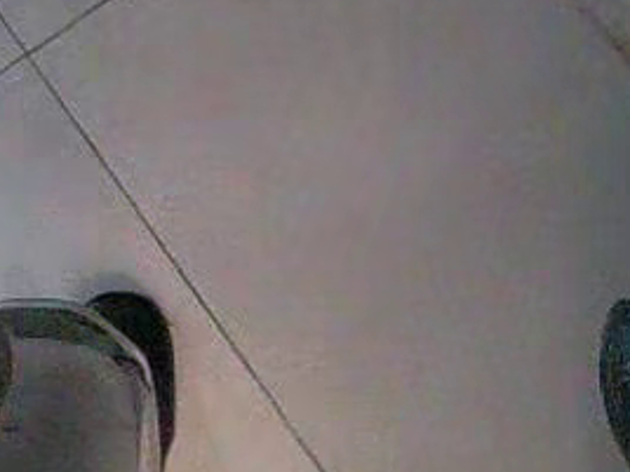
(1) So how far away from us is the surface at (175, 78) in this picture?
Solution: 64.3 cm
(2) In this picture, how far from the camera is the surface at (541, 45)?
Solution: 68.3 cm
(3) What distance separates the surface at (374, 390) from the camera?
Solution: 65.1 cm
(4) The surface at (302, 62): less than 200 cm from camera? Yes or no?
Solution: Yes
